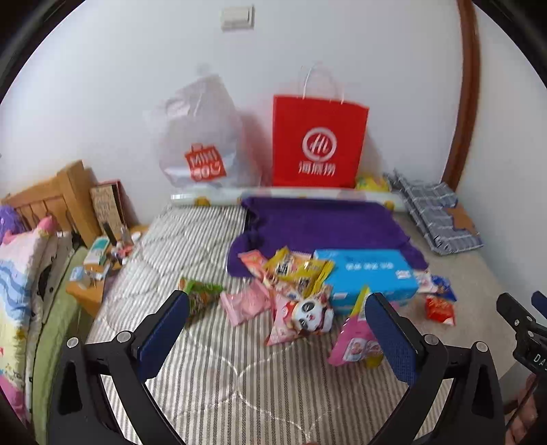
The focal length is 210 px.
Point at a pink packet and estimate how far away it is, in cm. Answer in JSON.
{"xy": [244, 302], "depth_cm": 27.2}
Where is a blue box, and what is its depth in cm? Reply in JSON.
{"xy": [369, 274], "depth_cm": 26.8}
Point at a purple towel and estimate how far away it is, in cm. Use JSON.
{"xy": [325, 223], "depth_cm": 46.2}
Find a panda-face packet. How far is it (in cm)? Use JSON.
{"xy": [308, 315], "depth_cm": 21.4}
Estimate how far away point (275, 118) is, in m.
0.440
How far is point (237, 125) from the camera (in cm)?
43.5
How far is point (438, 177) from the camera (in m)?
0.633
